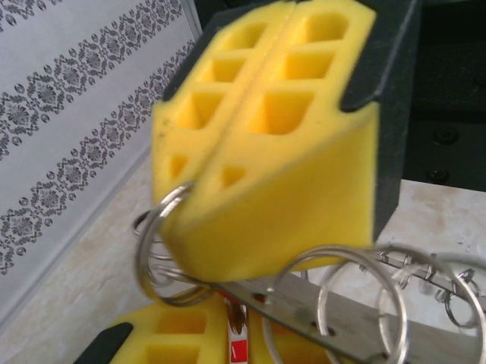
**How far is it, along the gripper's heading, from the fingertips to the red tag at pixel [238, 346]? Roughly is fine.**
about 14 centimeters

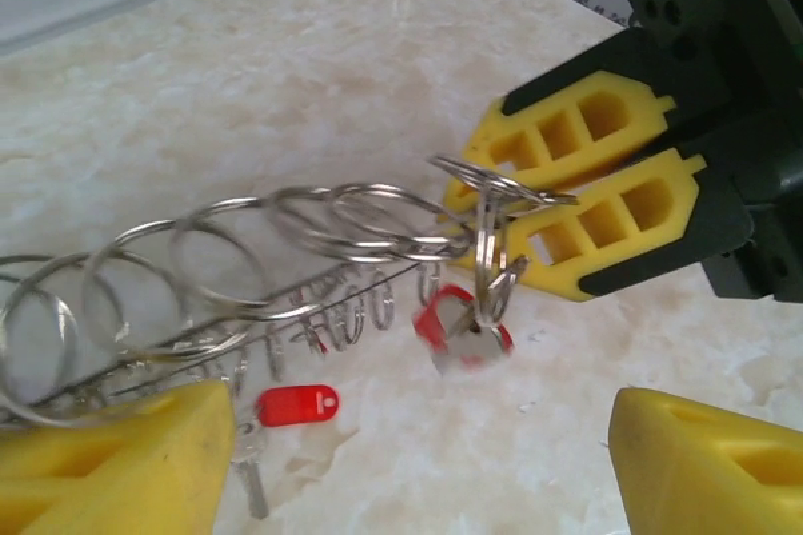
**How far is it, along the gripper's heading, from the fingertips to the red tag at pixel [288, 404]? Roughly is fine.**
about 15 centimeters

